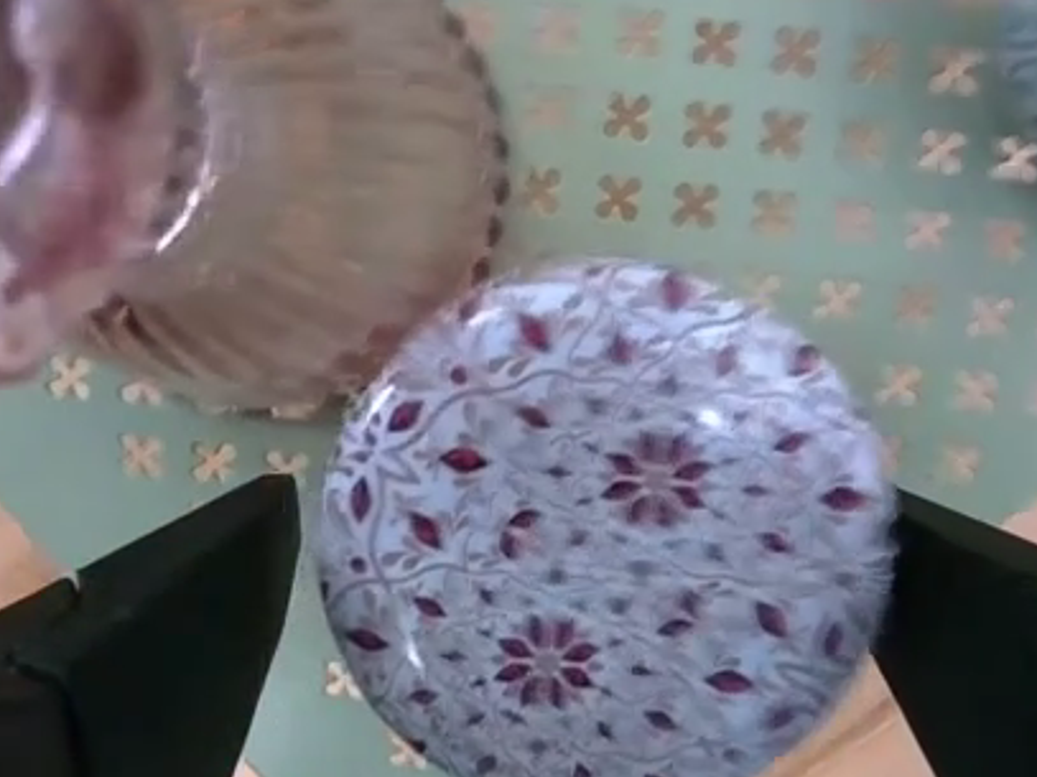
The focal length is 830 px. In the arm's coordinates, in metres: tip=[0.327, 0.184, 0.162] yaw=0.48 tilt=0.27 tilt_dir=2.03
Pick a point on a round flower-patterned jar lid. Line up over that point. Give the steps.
Round flower-patterned jar lid: at (605, 526)
Spot straight below the gripper: (572, 511)
Error right in the picture ≈ 0.001 m
Error up in the picture ≈ 0.005 m
Picture right, in the arm's axes = (cos(yaw), sin(yaw)) = (cos(0.48), sin(0.48)) = (0.887, 0.462)
Picture up, in the arm's axes = (-sin(yaw), cos(yaw)) = (-0.462, 0.887)
Move = error right × picture right + error up × picture up = 0.001 × (0.887, 0.462) + 0.005 × (-0.462, 0.887) = (-0.001, 0.005) m
Target = tip + move = (0.327, 0.184) + (-0.001, 0.005) = (0.326, 0.189) m
Length of the move = √((-0.001)² + 0.005²) = 0.005 m
Lined up to begin with (within 0.02 m)? 0.005 < 0.02, so yes
